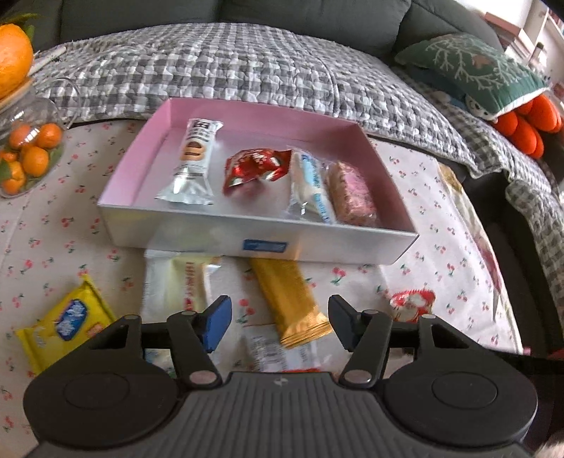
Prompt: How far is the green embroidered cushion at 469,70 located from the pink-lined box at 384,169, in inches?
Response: roughly 22.1 inches

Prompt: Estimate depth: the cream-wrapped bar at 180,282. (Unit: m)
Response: roughly 0.176 metres

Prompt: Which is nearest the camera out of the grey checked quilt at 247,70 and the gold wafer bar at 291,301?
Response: the gold wafer bar

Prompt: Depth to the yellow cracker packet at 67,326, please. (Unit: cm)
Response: roughly 13.4 centimetres

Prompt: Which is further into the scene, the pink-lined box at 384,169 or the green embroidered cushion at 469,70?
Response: the green embroidered cushion

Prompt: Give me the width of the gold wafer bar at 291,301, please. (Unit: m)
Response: roughly 0.034 metres

